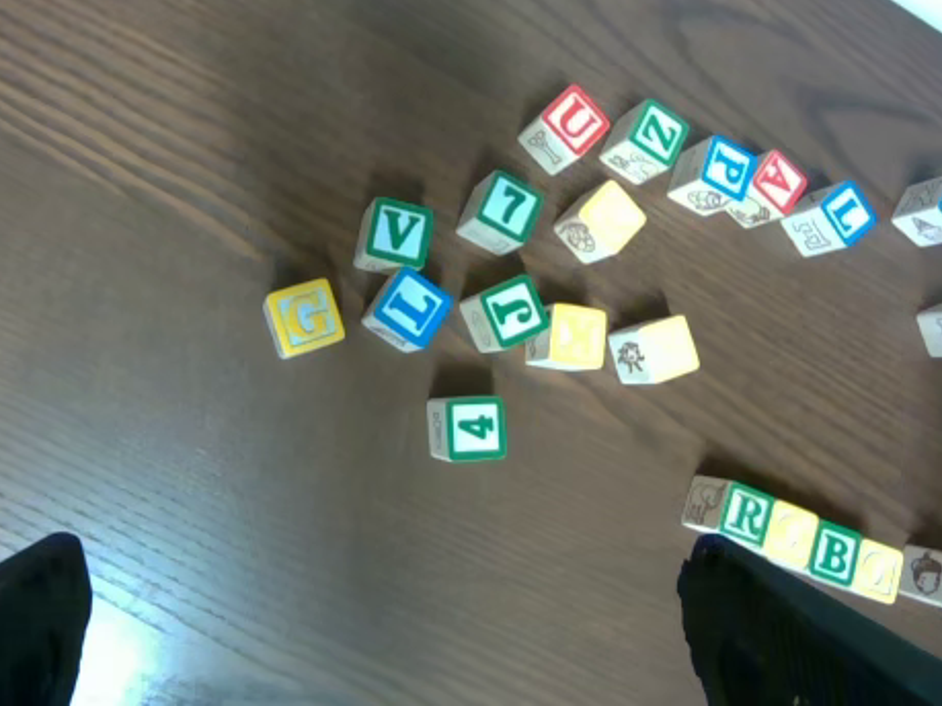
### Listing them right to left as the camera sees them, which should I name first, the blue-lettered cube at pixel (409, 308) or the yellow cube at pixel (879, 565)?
the yellow cube

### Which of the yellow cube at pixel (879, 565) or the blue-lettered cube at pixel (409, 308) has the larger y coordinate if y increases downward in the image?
the yellow cube

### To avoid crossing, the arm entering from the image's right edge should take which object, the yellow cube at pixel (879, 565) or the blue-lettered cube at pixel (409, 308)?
the yellow cube

